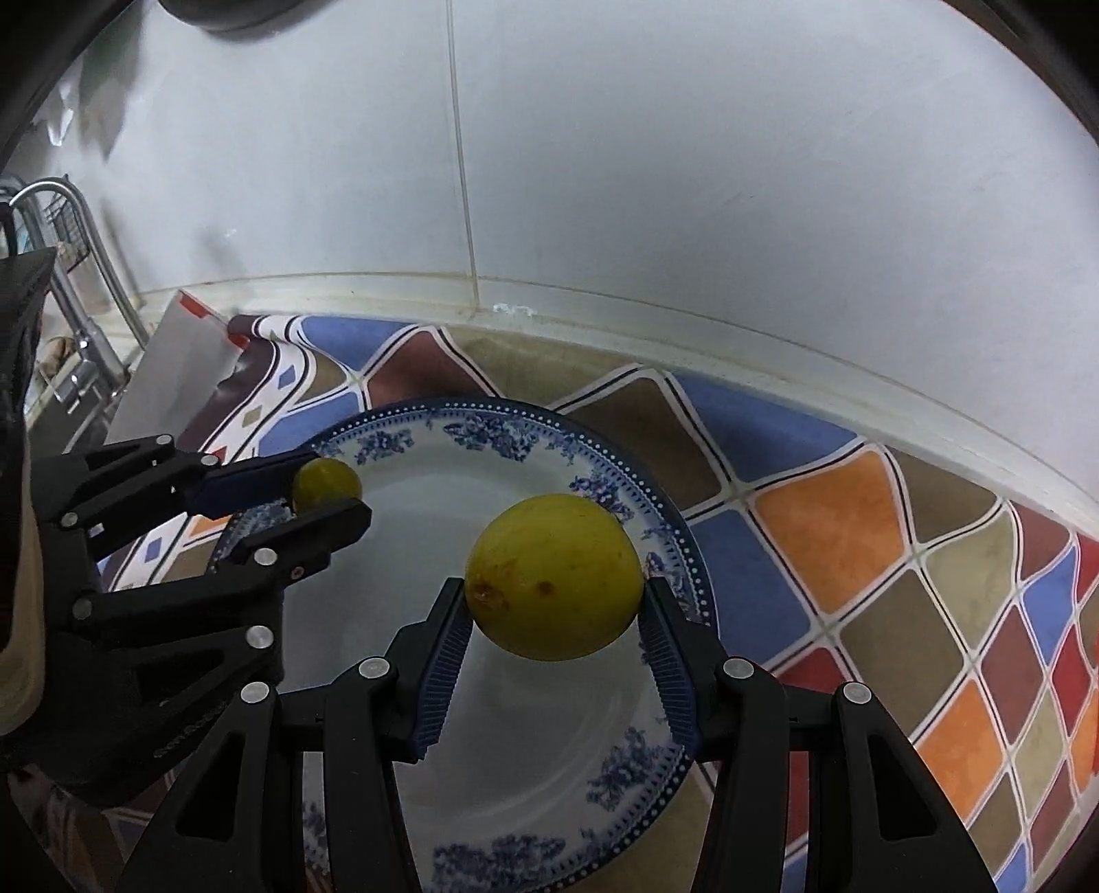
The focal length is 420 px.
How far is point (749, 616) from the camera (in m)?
0.150
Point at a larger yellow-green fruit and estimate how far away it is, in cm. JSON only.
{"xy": [555, 578], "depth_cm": 9.4}
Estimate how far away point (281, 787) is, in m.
0.043
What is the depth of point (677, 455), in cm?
18.1
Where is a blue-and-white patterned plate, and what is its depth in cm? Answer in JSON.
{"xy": [551, 767], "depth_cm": 11.4}
